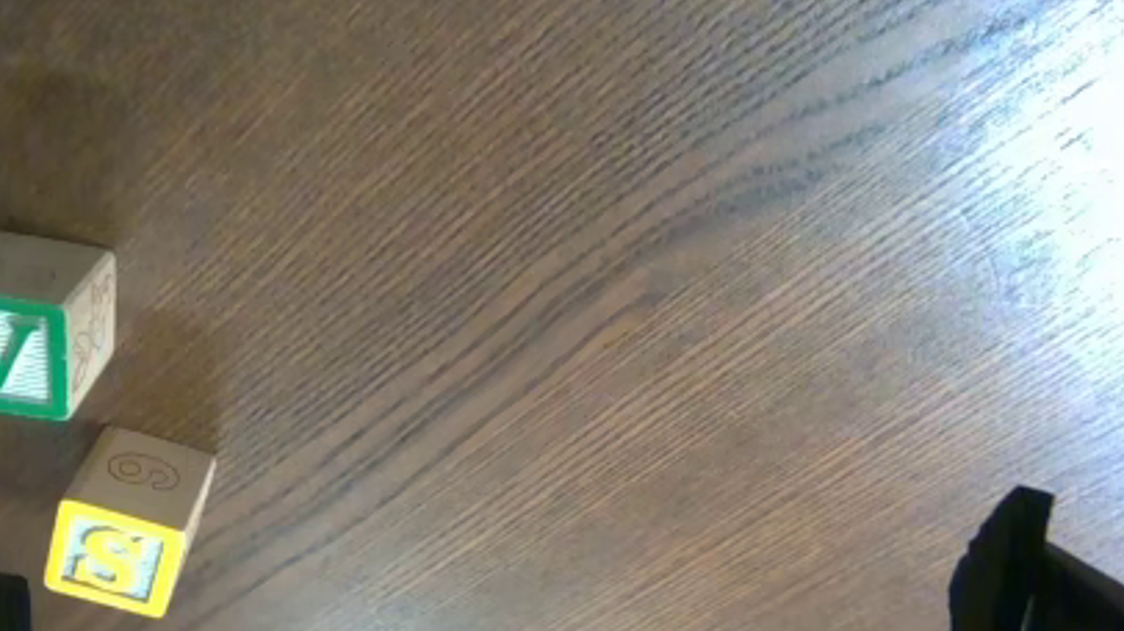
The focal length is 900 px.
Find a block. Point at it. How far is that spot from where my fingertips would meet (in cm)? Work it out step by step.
Where the fingertips would meet: pixel (441, 599), depth ~ 9.5 cm
Block: pixel (23, 294), depth ~ 19.0 cm
Ahead = object depth - fingertip depth = 19.0 - 9.5 = 9.5 cm
Right of the fingertips ~ -8.9 cm
Down from the fingertips ~ -3.0 cm
Total distance = sqrt(ahead**2 + right**2 + down**2) = sqrt(9.5**2 + (-8.9)**2 + (-3.0)**2) = 13.4 cm
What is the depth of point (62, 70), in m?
0.196
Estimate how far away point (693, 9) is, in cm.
18.8
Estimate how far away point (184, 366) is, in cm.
22.8
